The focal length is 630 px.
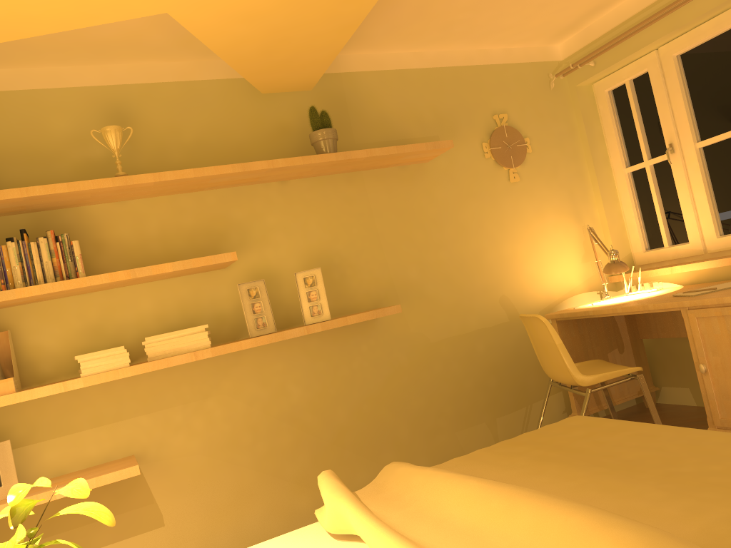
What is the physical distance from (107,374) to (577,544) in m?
1.98

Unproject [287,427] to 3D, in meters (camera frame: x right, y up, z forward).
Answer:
(-0.39, -0.77, 3.16)

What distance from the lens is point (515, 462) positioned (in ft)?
6.64

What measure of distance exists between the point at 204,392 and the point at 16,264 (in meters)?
1.00

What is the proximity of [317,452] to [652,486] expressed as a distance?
1.92 metres

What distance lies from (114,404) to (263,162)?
1.30 m

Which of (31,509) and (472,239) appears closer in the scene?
(31,509)

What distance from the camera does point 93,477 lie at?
8.29 feet

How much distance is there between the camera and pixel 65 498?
8.99 feet

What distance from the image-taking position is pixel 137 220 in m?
3.00

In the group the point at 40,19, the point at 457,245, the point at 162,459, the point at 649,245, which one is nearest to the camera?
the point at 40,19

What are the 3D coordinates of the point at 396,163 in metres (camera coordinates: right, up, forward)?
(0.17, 0.61, 3.50)

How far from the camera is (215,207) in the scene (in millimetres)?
3156

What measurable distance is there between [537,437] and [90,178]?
2.26 meters

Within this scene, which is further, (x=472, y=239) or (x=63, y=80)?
(x=472, y=239)

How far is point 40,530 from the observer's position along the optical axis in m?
2.69

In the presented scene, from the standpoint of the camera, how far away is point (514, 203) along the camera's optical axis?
389 centimetres

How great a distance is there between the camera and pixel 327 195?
11.2 feet

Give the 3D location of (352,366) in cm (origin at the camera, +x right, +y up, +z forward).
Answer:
(-7, -49, 334)

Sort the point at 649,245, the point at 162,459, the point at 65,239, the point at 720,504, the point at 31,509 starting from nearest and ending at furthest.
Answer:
1. the point at 31,509
2. the point at 720,504
3. the point at 65,239
4. the point at 162,459
5. the point at 649,245

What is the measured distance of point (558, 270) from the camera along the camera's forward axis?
3961 mm

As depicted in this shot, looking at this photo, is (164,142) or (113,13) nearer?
(113,13)

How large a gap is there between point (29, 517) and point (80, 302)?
0.93 meters
